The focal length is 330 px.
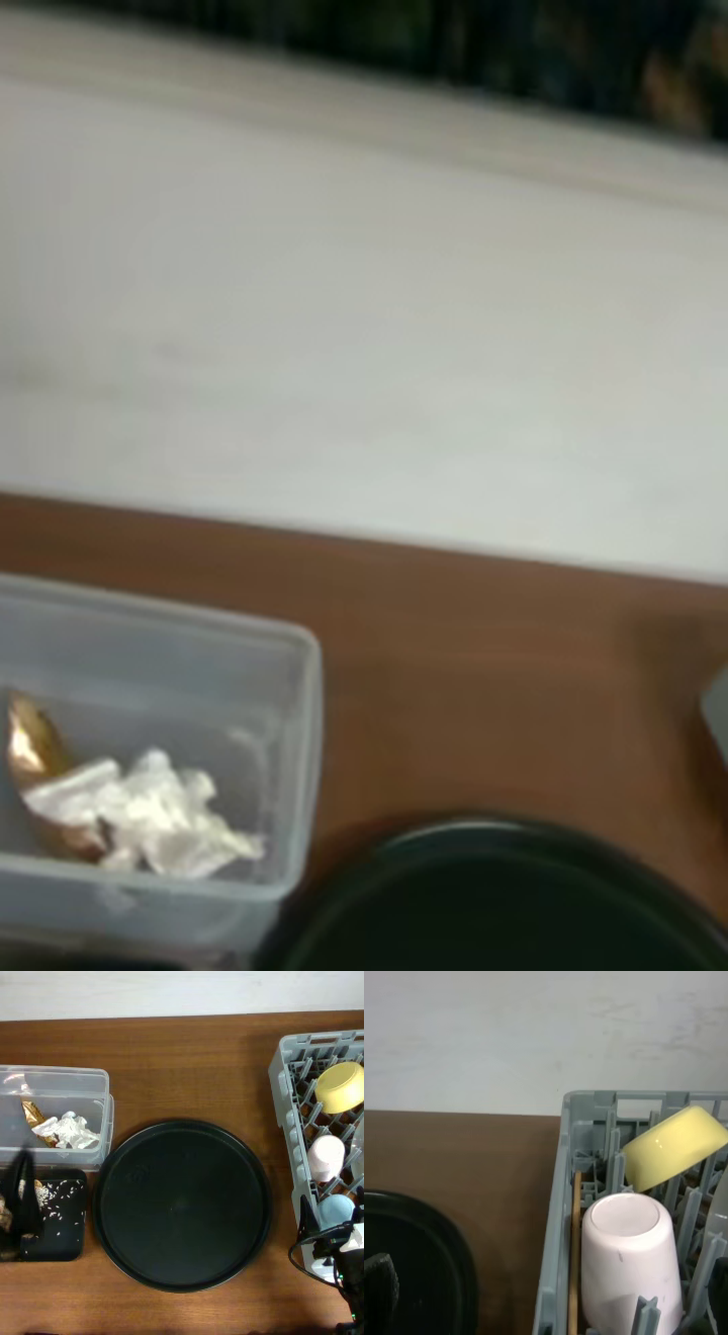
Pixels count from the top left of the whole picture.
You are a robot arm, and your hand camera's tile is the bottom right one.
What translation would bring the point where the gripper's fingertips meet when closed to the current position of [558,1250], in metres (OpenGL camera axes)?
(0.006, -0.025, -0.104)

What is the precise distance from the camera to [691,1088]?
0.574 m

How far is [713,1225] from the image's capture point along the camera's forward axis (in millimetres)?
244

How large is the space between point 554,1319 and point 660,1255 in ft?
0.255

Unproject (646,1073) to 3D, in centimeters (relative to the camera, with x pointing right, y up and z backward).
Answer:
(17.7, 14.0, -57.3)

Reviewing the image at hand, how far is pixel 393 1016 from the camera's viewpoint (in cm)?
58.7

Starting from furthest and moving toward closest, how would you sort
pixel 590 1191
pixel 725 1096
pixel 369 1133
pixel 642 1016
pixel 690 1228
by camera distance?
pixel 369 1133 > pixel 642 1016 > pixel 725 1096 > pixel 590 1191 > pixel 690 1228

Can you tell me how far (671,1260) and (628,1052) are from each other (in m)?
0.428

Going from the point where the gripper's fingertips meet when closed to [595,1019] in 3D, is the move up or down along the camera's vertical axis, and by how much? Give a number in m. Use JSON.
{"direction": "up", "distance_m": 0.255}

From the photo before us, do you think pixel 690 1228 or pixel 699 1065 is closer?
pixel 690 1228

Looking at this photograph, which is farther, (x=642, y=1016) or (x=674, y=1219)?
(x=642, y=1016)

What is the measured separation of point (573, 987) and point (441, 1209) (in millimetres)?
394

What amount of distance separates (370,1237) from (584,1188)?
24.3 cm

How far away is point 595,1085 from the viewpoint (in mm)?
596

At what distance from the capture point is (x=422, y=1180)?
0.451 metres

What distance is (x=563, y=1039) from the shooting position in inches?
22.19

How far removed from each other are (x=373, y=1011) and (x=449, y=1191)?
389mm

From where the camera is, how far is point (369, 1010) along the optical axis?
58.7cm

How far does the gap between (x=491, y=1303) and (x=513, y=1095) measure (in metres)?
0.423

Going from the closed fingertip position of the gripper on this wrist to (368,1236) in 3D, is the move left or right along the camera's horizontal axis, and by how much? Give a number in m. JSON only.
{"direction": "left", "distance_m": 0.191}

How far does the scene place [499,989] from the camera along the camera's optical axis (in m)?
0.540

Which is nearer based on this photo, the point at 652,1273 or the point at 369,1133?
the point at 652,1273

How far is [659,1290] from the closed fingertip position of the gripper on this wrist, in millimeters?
143

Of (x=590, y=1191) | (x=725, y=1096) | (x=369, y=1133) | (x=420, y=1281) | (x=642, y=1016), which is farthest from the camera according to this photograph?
(x=369, y=1133)

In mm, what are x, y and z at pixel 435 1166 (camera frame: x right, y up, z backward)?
(-162, -20, -483)

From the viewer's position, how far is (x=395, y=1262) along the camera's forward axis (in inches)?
12.63

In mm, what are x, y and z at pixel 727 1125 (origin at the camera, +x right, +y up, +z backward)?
(241, 37, -429)
